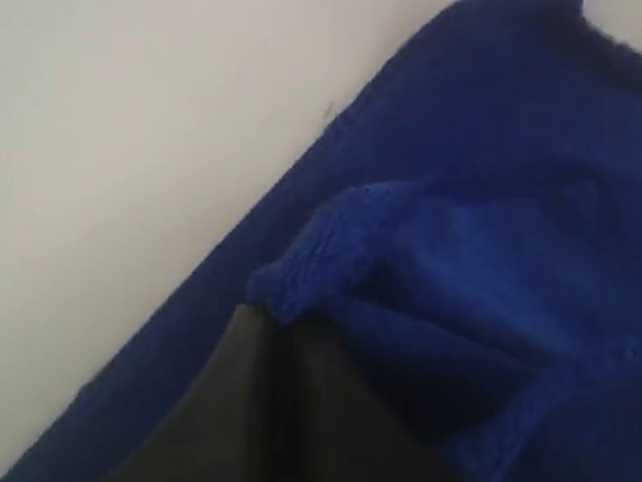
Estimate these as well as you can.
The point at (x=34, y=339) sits 7 in from the camera.
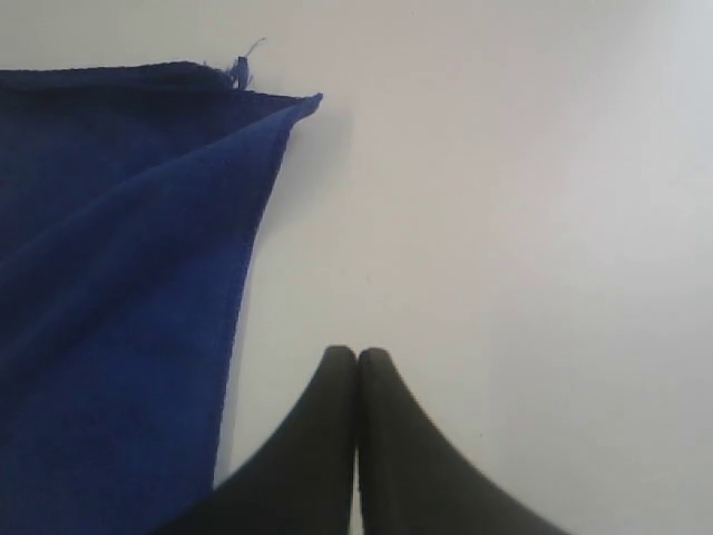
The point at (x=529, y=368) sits 8 in from the camera.
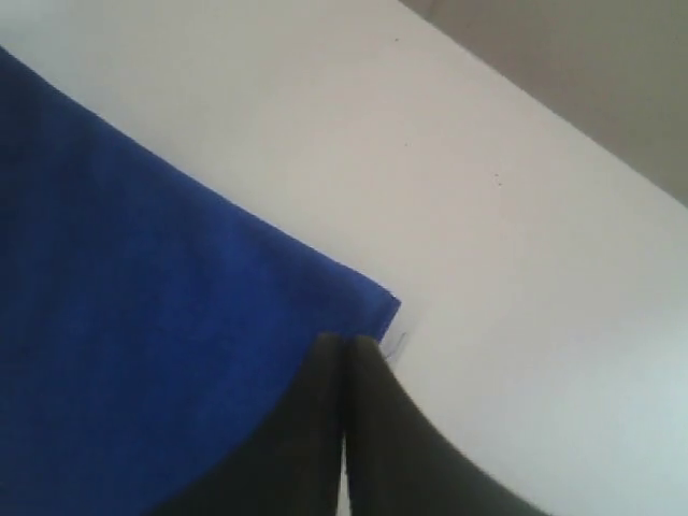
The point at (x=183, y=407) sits 8 in from the camera.
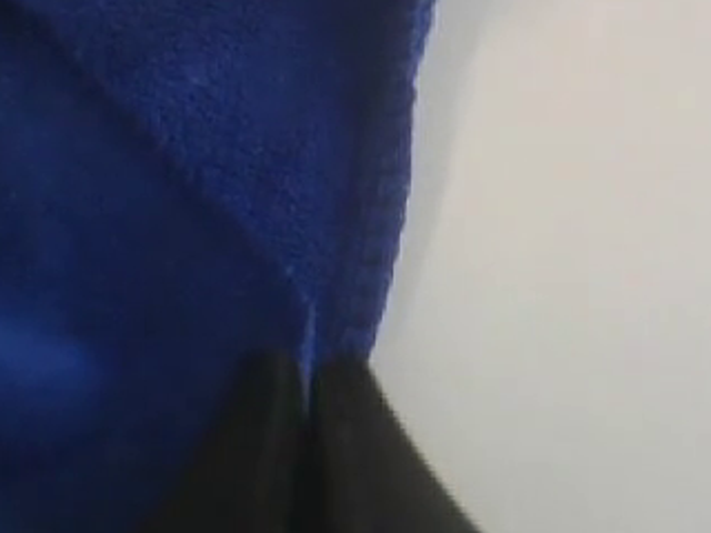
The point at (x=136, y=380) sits 7 in from the camera.
